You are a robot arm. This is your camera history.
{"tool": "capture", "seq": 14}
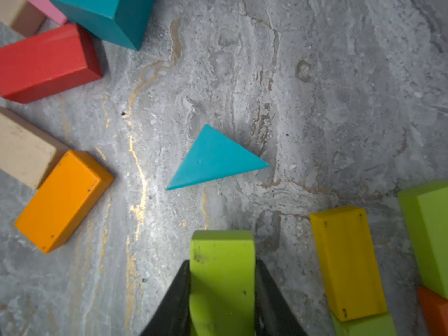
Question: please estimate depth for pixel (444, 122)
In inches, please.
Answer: ~5.1 in

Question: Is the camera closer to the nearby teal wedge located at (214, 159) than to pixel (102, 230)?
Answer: Yes

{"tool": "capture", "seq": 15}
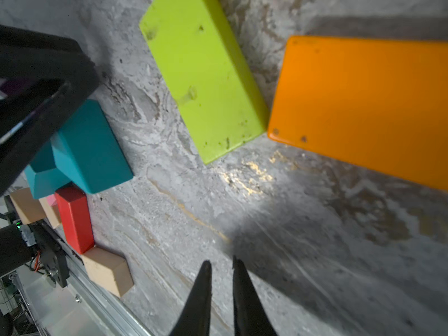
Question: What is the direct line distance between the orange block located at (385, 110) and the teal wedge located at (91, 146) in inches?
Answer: ~5.6 in

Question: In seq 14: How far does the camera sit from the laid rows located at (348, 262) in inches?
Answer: ~4.5 in

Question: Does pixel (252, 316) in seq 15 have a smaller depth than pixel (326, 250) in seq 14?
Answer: Yes

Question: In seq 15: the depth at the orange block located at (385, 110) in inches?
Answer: ~1.9 in

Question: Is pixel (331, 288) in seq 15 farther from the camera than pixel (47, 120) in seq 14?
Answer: No

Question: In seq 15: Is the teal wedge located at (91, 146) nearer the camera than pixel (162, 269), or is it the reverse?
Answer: The teal wedge located at (91, 146)

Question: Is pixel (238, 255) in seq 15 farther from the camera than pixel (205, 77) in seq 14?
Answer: No

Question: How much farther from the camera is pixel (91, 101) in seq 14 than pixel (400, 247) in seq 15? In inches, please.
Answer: 2.5 in

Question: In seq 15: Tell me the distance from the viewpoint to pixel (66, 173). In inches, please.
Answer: ~5.0 in

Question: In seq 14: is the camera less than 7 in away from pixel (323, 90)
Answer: Yes

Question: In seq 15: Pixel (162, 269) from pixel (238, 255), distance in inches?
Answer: ~2.9 in

